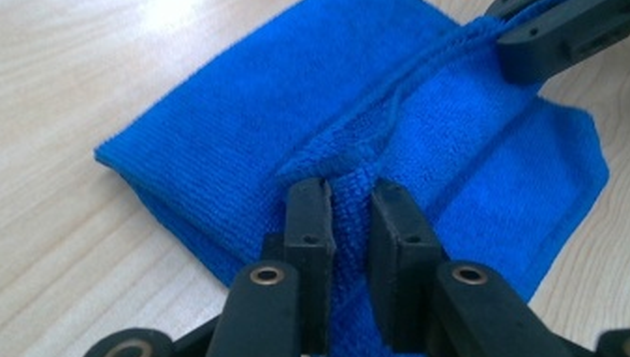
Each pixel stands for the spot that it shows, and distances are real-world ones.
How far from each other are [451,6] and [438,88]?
4.22 inches

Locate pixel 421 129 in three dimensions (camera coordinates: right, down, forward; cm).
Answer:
(3.6, -1.6, 13.9)

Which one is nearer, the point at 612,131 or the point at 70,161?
the point at 70,161

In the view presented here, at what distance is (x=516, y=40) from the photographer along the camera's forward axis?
0.142 meters

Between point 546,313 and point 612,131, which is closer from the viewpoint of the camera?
point 546,313

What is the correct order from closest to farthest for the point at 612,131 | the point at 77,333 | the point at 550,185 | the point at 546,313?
1. the point at 77,333
2. the point at 546,313
3. the point at 550,185
4. the point at 612,131

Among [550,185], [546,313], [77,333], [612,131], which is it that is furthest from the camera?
[612,131]

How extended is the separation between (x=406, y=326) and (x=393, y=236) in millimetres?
17

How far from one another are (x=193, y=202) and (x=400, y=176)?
0.065 m

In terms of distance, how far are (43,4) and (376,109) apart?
0.179 meters

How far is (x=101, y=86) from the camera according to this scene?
17.5 centimetres

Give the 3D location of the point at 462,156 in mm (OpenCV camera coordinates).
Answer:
(53, -8, 147)

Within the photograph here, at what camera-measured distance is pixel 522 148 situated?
169 mm

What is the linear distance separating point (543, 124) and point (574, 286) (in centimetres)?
6.9

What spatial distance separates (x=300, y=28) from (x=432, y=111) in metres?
0.068

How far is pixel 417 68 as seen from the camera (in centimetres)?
15.5

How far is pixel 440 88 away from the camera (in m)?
0.152

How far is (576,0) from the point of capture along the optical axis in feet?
0.448

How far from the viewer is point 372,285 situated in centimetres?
8.9

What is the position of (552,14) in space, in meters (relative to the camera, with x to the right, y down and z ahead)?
(0.080, -0.056, 0.140)

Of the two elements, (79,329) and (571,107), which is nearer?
(79,329)

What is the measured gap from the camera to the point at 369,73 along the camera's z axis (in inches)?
6.68

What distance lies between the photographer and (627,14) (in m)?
0.133
